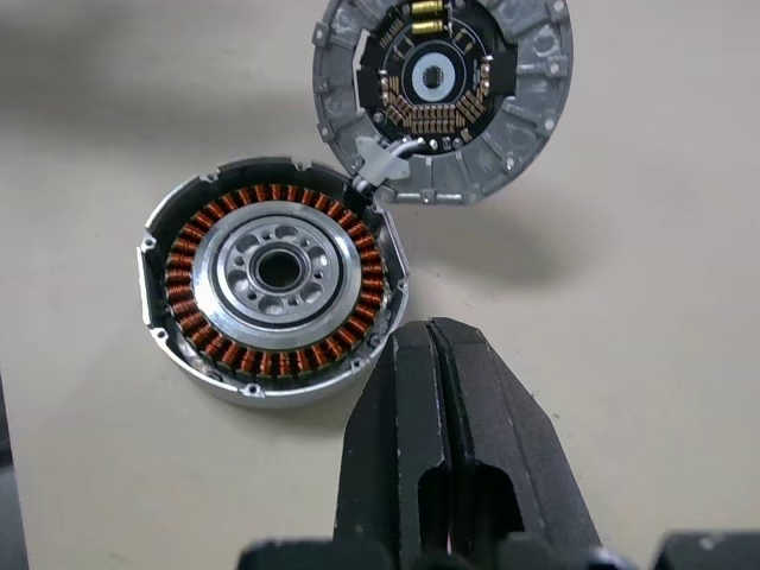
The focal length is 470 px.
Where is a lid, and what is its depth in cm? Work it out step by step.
Location: (442, 94)
Edge pixels: (315, 102), (564, 102)
Apparent size = 564 - 315 = 249 px
True size ~ 8.3 cm
Distance from the camera = focal length * true size / apparent size = 470 * 8.3 / 249 = 15.7 cm
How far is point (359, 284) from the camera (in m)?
0.159
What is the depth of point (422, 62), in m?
0.152
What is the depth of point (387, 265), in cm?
16.8
